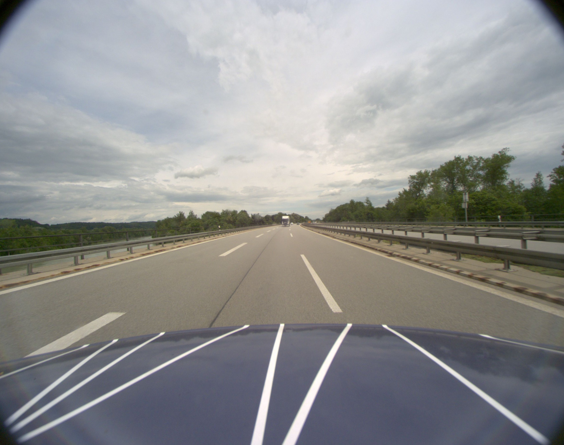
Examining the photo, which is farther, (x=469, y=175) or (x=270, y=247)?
(x=469, y=175)

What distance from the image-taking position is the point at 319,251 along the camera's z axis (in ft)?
34.8

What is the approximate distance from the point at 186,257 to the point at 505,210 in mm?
68792

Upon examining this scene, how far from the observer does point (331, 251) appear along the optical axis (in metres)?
10.5

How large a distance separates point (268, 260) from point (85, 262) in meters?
7.92

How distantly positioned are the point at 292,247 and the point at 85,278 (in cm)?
902

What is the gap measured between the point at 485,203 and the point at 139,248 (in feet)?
255

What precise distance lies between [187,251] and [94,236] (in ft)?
13.7

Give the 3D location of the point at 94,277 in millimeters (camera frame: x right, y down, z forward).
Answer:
(-5979, 1760, 6322)

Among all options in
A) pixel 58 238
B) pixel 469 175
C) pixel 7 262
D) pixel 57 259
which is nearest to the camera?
pixel 7 262

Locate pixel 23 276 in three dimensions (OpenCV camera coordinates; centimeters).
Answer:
(-839, 175, 644)

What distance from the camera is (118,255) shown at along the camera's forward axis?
34.5 ft

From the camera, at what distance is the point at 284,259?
883 centimetres

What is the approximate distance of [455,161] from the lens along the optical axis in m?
68.9

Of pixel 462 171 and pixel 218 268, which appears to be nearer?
pixel 218 268

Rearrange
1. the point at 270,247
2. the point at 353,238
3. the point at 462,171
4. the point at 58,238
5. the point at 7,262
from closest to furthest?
the point at 7,262
the point at 58,238
the point at 270,247
the point at 353,238
the point at 462,171

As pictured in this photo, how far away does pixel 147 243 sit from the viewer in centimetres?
1085

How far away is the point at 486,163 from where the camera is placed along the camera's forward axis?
221 feet

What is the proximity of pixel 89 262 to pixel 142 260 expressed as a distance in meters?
1.86

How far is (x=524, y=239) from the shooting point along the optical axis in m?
5.62

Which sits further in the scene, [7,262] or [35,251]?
[35,251]

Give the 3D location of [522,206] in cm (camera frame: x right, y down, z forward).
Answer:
(5622, -365, 4668)

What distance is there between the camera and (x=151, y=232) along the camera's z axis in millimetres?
13014
